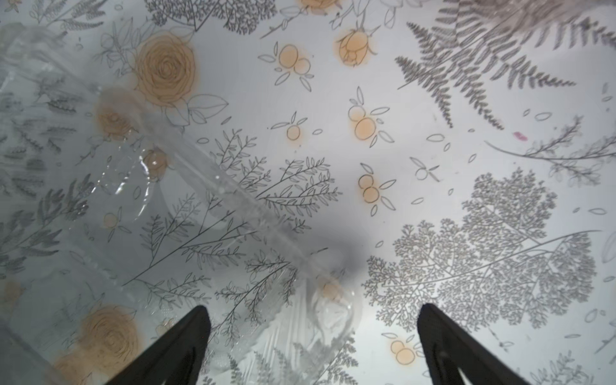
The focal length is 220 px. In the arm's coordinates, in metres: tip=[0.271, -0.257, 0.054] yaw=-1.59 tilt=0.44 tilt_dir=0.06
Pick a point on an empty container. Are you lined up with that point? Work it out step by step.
Empty container: pixel (140, 233)
Going straight down, the gripper lands at: (313, 275)
Offset right in the picture ≈ -0.113 m
Offset up in the picture ≈ 0.023 m
Picture right, in the arm's axes = (cos(yaw), sin(yaw)) = (cos(-1.59), sin(-1.59)) = (-0.019, -1.000)
Picture up, in the arm's axes = (-sin(yaw), cos(yaw)) = (1.000, -0.019)
Move = offset right · picture right + offset up · picture up = -0.113 · (-0.019, -1.000) + 0.023 · (1.000, -0.019) = (0.025, 0.113) m
Target = tip + move = (0.271, -0.257) + (0.025, 0.113) = (0.296, -0.144) m
Length of the move = √(0.025² + 0.113²) = 0.116 m
Lined up (within 0.02 m)? 0.116 ≥ 0.02, so no
